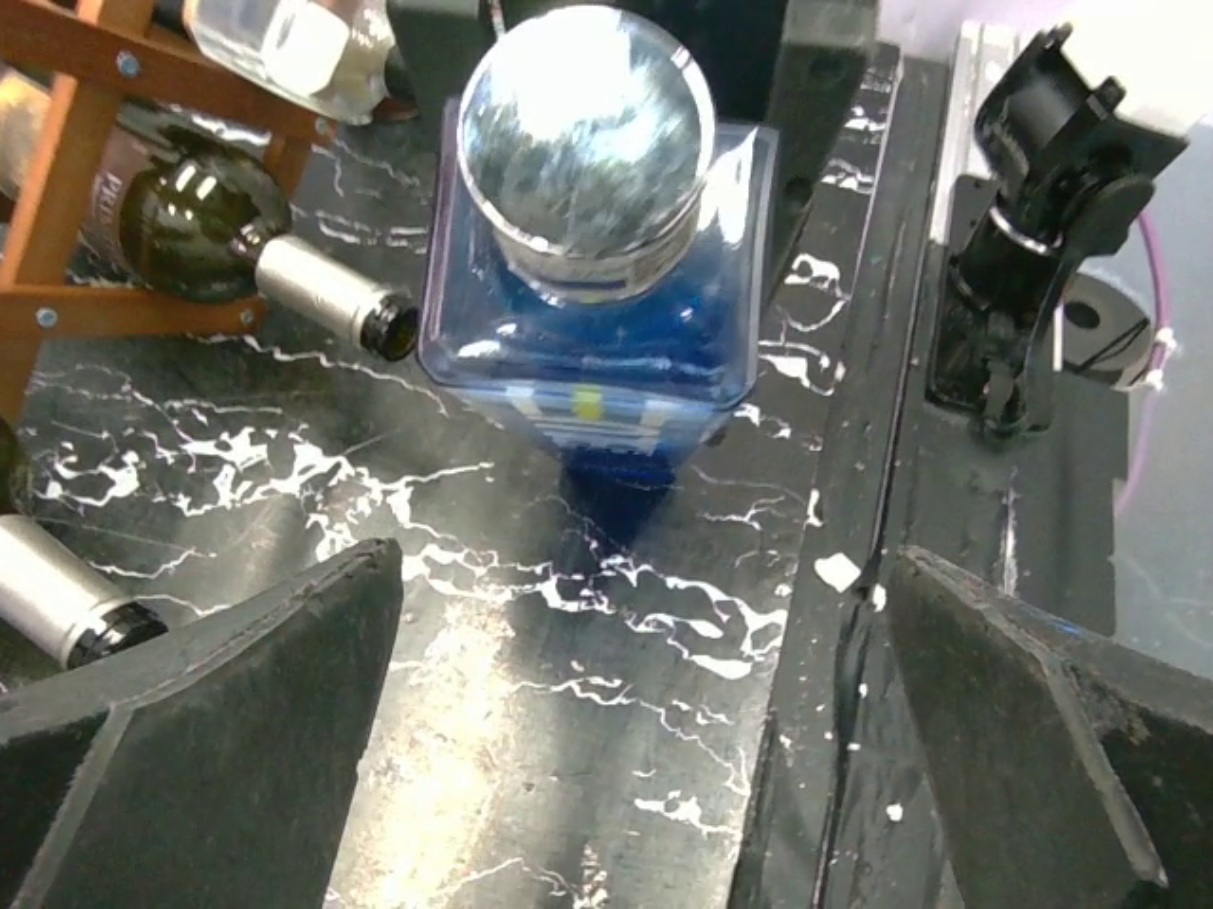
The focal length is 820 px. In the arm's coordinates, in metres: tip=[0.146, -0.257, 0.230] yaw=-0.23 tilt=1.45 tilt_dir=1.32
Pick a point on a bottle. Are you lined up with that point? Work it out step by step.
Bottle: at (596, 266)
Going straight down, the gripper lands at: (587, 794)
Offset right in the picture ≈ -0.012 m
Offset up in the picture ≈ 0.015 m
Picture right, in the arm's axes = (cos(yaw), sin(yaw)) = (cos(-0.23), sin(-0.23)) = (0.974, -0.228)
Picture up, in the arm's axes = (-sin(yaw), cos(yaw)) = (0.228, 0.974)
Move = offset right * picture right + offset up * picture up = -0.012 * (0.974, -0.228) + 0.015 * (0.228, 0.974) = (-0.008, 0.017) m
New position = tip + move = (0.146, -0.257) + (-0.008, 0.017) = (0.138, -0.240) m
Length of the move = sqrt((-0.008)^2 + 0.017^2) = 0.019 m
Lined up (within 0.02 m)? 0.019 < 0.02, so yes
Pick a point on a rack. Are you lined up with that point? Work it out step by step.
Rack: at (46, 209)
Going straight down, the gripper lands at: (587, 794)
Offset right in the picture ≈ -0.222 m
Offset up in the picture ≈ 0.184 m
Picture right, in the arm's axes = (cos(yaw), sin(yaw)) = (cos(-0.23), sin(-0.23)) = (0.974, -0.228)
Picture up, in the arm's axes = (-sin(yaw), cos(yaw)) = (0.228, 0.974)
Move = offset right * picture right + offset up * picture up = -0.222 * (0.974, -0.228) + 0.184 * (0.228, 0.974) = (-0.174, 0.230) m
New position = tip + move = (0.146, -0.257) + (-0.174, 0.230) = (-0.028, -0.027) m
Length of the move = sqrt((-0.174)^2 + 0.230^2) = 0.288 m
Lined up (within 0.02 m)? 0.288 >= 0.02, so no
